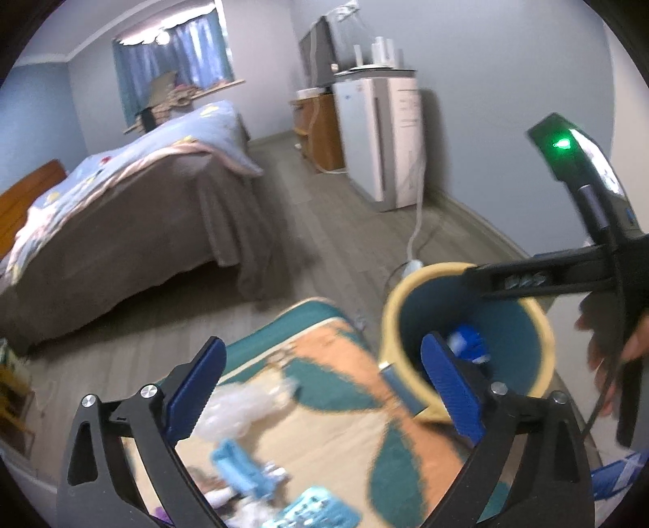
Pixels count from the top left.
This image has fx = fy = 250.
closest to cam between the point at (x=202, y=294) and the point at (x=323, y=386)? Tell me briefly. Pretty sure it's the point at (x=323, y=386).
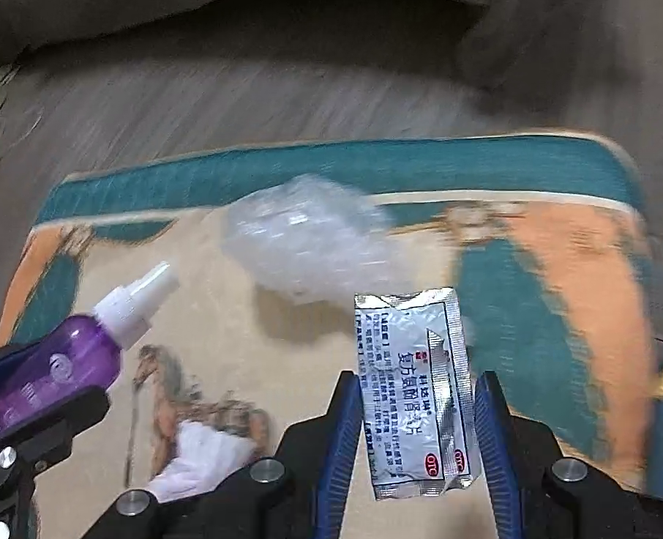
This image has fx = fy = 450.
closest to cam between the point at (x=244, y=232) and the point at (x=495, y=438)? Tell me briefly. Pretty sure it's the point at (x=495, y=438).
